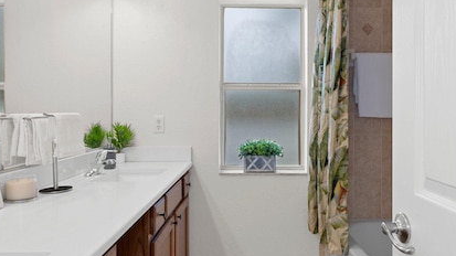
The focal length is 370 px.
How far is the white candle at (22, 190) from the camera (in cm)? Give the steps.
Edges: (4, 189), (37, 189)
Actual size: about 13.2 cm
Size in the image = 37 - 4 = 33 px
Depth = focal length * actual size / size in the image = 370 * 13.2 / 33 = 148.0 cm
